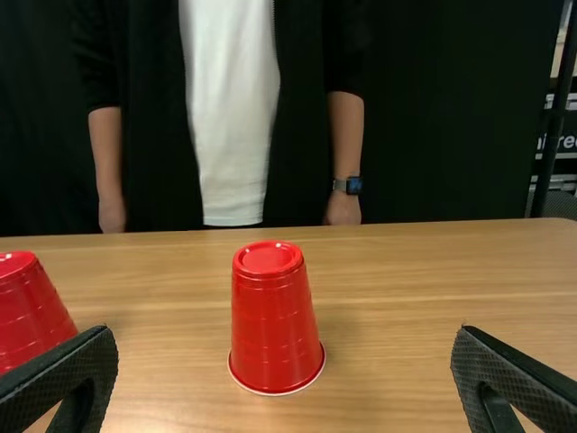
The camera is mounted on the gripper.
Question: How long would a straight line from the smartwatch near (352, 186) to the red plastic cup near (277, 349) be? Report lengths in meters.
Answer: Roughly 0.442 metres.

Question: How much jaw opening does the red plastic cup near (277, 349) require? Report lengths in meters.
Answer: Roughly 0.073 metres.

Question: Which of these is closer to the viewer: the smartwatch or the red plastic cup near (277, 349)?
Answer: The red plastic cup.

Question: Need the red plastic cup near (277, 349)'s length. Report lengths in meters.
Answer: Roughly 0.137 metres.

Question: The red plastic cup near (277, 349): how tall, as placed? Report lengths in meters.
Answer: Roughly 0.115 metres.

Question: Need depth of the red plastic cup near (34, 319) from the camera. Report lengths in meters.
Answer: Roughly 0.328 metres.

